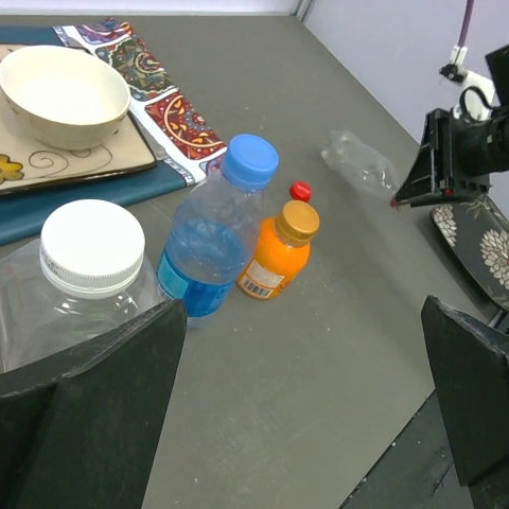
<question>After rotating the image 180 degrees, is the blue cap at 252,159 on the right or left of the white cap at 92,255?</question>
<answer>left</answer>
<question>To list the white cap at 92,255 after the blue cap at 252,159 when naming things across the image from one edge to the other, which edge, right or left, do you begin at?</question>
<answer>right</answer>
